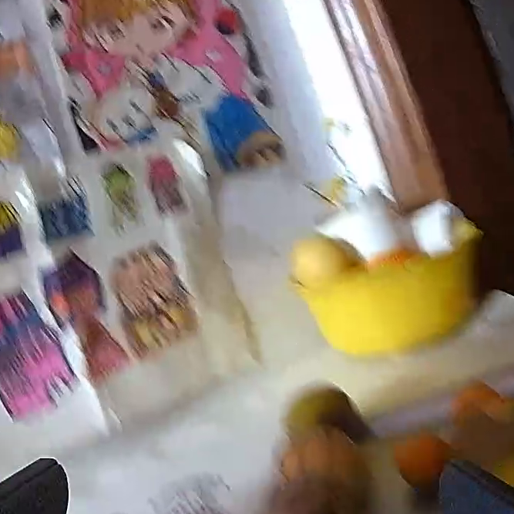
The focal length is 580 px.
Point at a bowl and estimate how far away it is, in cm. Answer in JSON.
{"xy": [394, 300], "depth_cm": 53.9}
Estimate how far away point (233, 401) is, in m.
0.594
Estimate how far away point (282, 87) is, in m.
0.688
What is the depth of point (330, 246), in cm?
54.3
